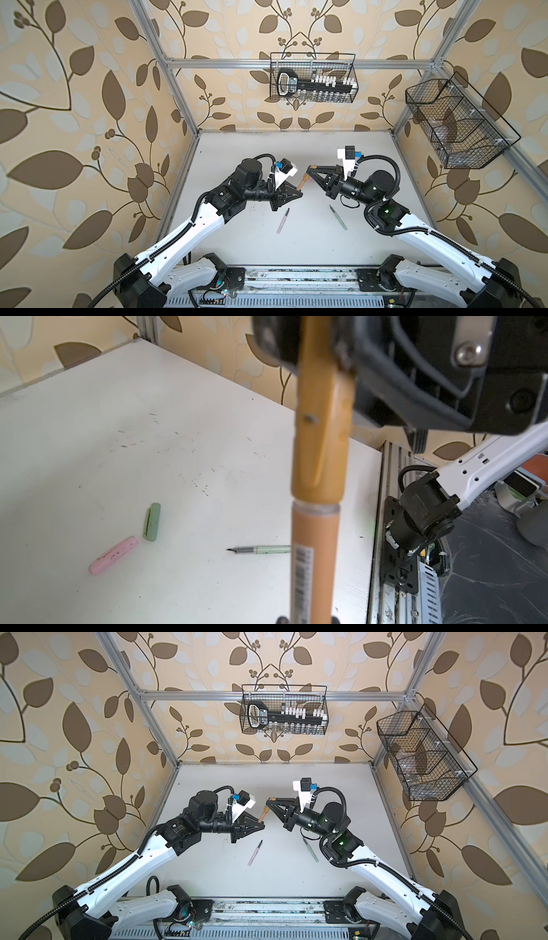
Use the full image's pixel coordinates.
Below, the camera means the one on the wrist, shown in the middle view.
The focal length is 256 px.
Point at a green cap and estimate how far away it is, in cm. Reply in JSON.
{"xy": [152, 521], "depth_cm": 37.9}
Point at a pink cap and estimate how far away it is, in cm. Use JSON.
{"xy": [113, 555], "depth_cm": 33.7}
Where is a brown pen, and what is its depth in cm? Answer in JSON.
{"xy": [312, 563], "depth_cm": 5.8}
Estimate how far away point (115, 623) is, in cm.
30.1
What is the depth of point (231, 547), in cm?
40.2
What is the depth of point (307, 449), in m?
0.052
